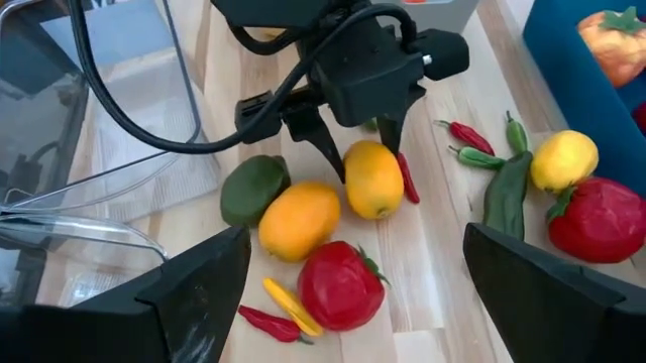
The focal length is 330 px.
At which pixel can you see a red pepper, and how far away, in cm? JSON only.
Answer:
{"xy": [339, 285], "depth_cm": 23.4}

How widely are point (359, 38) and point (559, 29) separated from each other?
0.263 meters

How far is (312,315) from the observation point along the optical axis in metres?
0.239

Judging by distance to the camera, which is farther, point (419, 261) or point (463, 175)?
point (463, 175)

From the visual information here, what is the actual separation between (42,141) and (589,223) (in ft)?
1.699

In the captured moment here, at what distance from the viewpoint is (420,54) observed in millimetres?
189

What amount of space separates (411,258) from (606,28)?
0.294 m

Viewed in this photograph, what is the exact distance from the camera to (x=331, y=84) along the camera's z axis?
0.192 m

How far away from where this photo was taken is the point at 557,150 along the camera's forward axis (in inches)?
11.47

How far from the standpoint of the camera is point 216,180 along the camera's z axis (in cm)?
34.2

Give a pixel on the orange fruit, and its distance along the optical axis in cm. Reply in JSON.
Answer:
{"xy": [299, 219], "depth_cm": 26.8}

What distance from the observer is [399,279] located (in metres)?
0.293

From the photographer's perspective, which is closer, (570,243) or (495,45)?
(570,243)

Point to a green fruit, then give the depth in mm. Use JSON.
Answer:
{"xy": [253, 189], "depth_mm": 289}

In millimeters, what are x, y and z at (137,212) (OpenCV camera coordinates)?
(-193, 29, 331)

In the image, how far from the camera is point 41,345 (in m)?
0.038

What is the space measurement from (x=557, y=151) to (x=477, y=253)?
256 millimetres

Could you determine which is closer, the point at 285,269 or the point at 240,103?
the point at 240,103

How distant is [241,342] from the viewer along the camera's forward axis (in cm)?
27.7

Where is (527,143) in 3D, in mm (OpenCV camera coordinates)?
(203, -41, 333)
